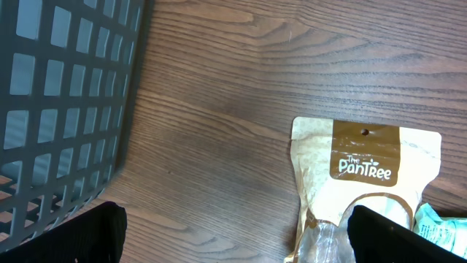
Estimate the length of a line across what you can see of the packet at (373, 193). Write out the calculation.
Physical size: about 13.2 cm
Edges: (297, 189), (421, 197)
Size in the image = sqrt((421 - 297)^2 + (197 - 189)^2) = 124 px
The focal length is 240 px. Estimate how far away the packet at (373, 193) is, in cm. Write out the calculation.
Depth = focal length * physical size / size in the image = 240 * 13.2 / 124 = 25.5 cm
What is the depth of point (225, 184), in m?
0.31
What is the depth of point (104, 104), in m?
0.24
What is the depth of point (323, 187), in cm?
25.0
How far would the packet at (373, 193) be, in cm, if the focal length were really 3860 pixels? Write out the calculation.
Depth = focal length * physical size / size in the image = 3860 * 13.2 / 124 = 410.9 cm
